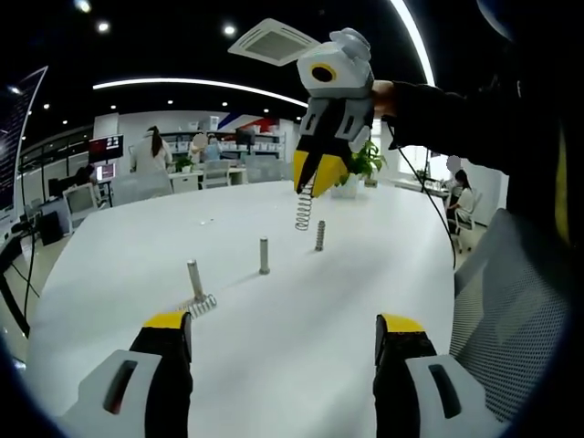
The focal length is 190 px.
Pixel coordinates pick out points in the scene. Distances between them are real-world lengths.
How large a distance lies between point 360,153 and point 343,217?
410mm

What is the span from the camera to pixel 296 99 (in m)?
4.510

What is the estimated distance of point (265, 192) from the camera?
98.9 cm

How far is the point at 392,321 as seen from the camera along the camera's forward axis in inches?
3.47

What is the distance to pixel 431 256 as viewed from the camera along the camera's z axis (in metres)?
0.339

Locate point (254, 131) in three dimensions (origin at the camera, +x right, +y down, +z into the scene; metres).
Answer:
(-0.792, -2.245, 4.131)

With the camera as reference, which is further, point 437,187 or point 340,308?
point 437,187

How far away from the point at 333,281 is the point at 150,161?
238.0cm

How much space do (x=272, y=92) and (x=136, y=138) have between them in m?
3.890

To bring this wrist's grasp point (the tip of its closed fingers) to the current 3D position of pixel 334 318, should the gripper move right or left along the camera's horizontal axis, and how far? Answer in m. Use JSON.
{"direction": "right", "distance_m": 0.051}

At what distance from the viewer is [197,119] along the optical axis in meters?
4.707

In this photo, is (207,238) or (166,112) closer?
(207,238)

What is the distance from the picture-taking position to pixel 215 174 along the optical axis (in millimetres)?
2875

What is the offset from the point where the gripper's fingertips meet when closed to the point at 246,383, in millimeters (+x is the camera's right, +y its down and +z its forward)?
(-38, 74, 5)

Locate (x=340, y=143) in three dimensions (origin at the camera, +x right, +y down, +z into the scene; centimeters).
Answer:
(5.5, -8.6, 18.2)

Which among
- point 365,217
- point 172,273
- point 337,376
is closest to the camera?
point 337,376

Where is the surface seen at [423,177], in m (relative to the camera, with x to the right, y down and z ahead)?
(2.143, -0.777, 2.415)

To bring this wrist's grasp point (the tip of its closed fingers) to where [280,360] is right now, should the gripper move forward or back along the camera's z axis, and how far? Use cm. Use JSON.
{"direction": "forward", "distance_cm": 3.2}

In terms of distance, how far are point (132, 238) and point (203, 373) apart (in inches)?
16.46

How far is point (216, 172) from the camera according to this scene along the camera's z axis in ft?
9.411

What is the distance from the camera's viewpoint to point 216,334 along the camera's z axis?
0.171 meters

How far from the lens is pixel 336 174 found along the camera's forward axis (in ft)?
0.624

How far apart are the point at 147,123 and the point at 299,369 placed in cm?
616.0

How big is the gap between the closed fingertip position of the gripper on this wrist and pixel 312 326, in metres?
0.094

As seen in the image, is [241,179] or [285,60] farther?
[241,179]

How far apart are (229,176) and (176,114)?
331.2 cm

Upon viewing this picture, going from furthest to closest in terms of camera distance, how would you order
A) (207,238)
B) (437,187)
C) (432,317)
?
(437,187) > (207,238) > (432,317)
